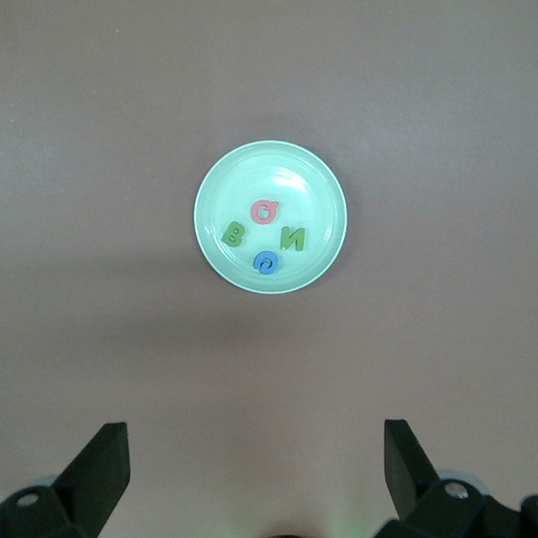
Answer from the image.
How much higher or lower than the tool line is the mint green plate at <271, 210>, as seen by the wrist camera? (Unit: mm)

92 millimetres up

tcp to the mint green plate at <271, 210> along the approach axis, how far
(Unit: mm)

429 millimetres

